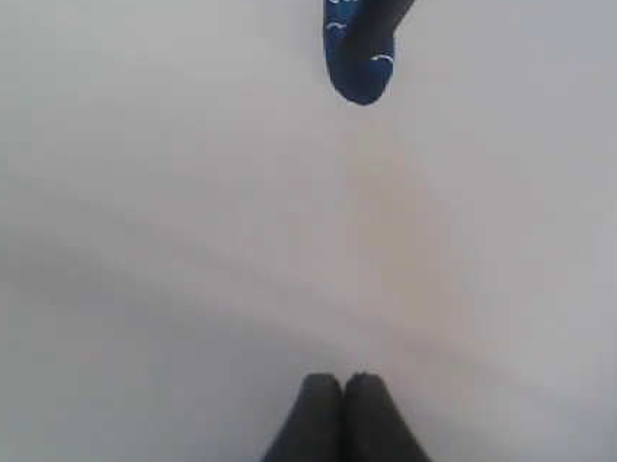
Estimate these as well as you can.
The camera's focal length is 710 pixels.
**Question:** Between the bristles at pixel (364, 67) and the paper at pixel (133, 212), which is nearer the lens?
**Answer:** The paper is nearer.

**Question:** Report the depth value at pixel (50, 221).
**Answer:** Maybe 14.6 centimeters.

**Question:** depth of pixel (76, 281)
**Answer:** Maybe 14.2 centimeters.

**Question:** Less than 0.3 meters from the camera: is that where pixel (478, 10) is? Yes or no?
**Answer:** yes

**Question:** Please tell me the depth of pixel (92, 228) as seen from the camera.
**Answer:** Maybe 14.8 centimeters.

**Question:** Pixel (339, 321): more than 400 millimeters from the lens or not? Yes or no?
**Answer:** no

